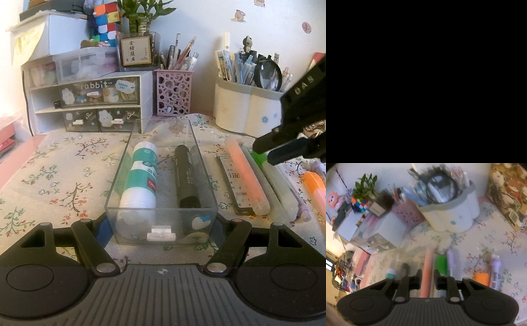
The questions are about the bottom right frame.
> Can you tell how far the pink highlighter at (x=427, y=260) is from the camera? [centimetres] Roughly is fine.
20 centimetres
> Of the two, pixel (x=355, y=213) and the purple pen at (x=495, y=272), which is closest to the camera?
the purple pen at (x=495, y=272)
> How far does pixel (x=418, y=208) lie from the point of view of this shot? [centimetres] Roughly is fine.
20 centimetres
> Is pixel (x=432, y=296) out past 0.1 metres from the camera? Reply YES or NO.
YES
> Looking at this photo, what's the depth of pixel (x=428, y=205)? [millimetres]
175 millimetres
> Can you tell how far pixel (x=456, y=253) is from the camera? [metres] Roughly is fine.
0.19 metres
